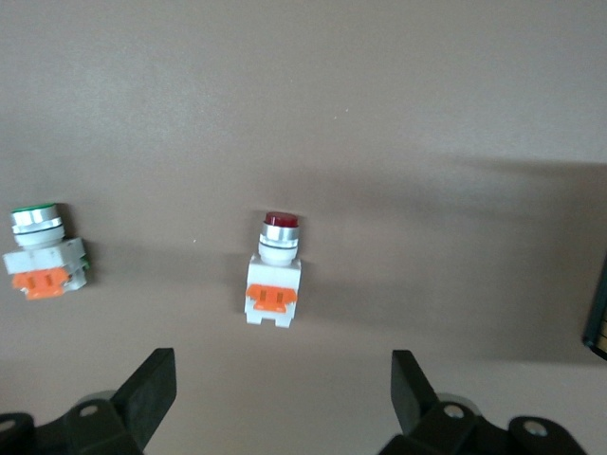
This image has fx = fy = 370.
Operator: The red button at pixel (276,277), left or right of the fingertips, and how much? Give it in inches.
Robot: left: 0.4
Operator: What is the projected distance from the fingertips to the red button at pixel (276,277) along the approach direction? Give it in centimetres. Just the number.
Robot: 9.8
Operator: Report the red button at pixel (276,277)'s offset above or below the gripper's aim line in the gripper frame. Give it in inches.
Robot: up: 0.8
